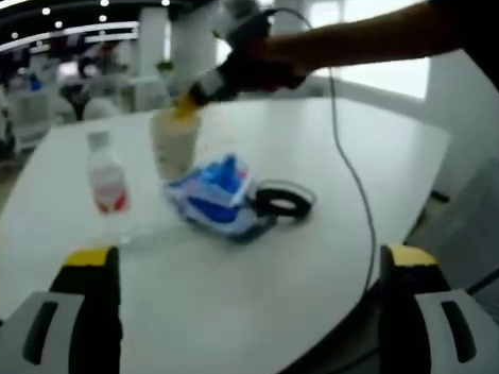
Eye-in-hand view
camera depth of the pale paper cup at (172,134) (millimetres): 267
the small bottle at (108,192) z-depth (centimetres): 25
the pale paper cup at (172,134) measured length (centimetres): 9
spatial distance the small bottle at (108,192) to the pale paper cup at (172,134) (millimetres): 116
